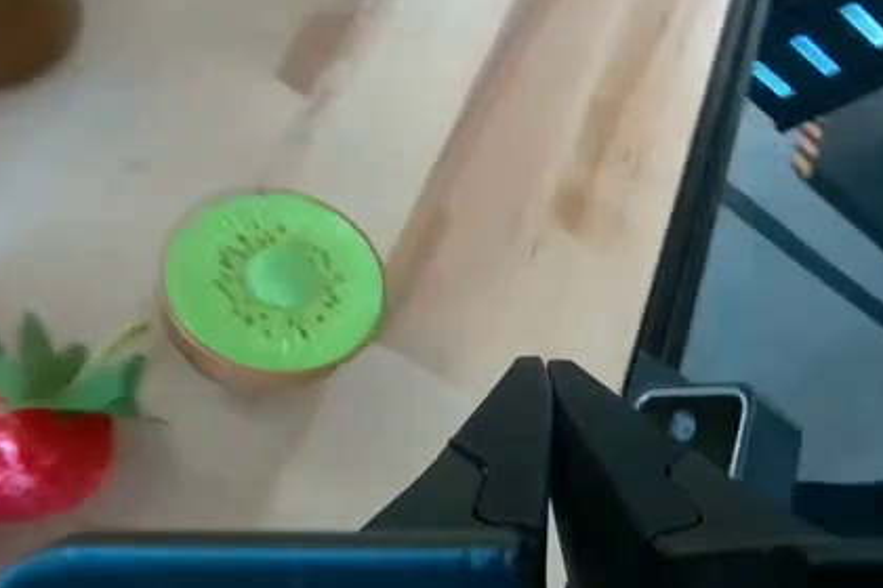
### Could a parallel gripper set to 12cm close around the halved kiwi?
yes

